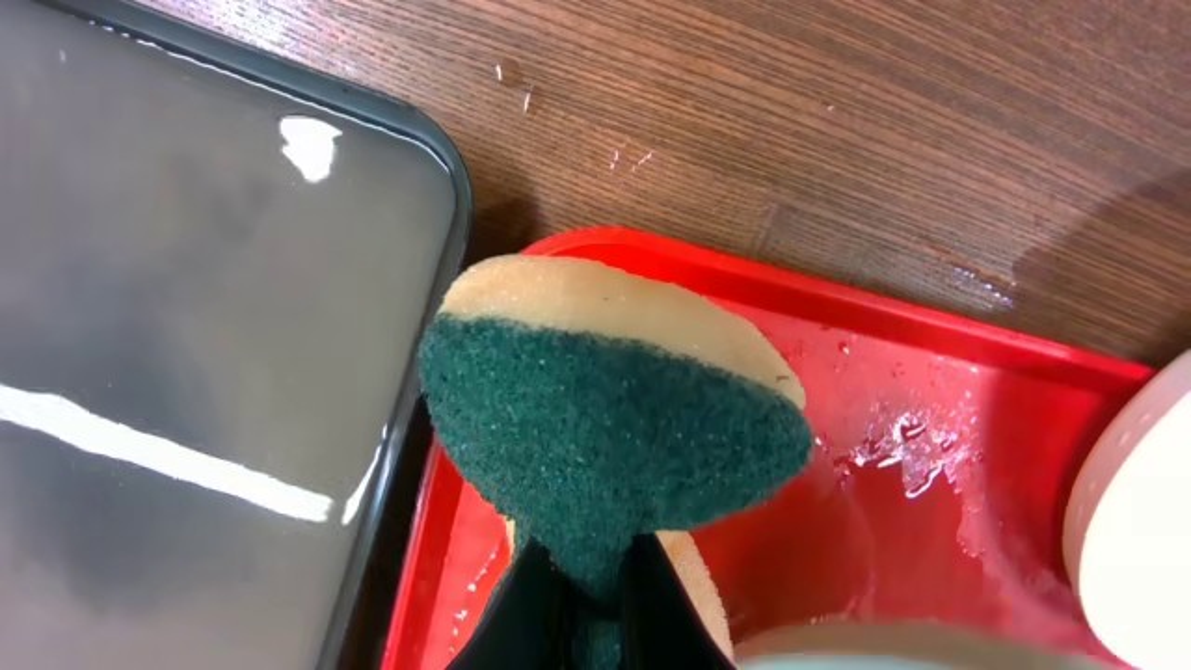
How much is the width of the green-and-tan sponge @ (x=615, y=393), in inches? 2.1 in
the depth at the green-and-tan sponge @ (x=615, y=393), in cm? 8.6 cm
